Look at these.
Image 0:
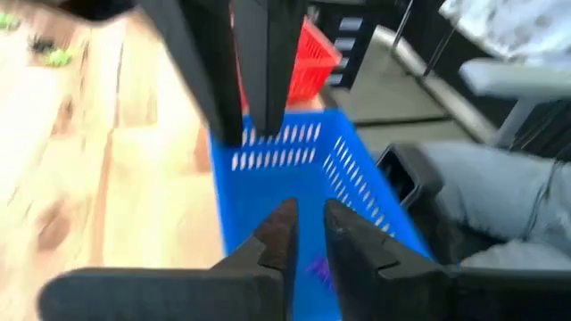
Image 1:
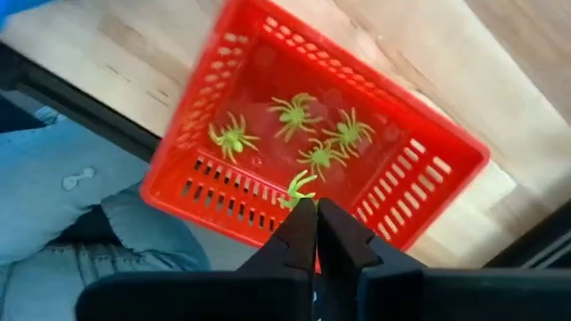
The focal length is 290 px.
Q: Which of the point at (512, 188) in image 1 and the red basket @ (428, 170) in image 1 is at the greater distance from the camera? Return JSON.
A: {"value": "point at (512, 188) in image 1"}
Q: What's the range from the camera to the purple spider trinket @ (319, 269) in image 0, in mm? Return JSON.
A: {"value_mm": 209}
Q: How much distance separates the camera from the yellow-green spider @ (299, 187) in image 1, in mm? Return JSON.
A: {"value_mm": 217}
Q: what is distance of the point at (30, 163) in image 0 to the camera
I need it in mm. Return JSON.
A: {"value_mm": 230}
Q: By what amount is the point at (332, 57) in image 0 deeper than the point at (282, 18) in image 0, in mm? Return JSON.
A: {"value_mm": 230}
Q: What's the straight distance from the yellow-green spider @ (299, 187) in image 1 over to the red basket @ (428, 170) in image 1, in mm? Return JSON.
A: {"value_mm": 89}
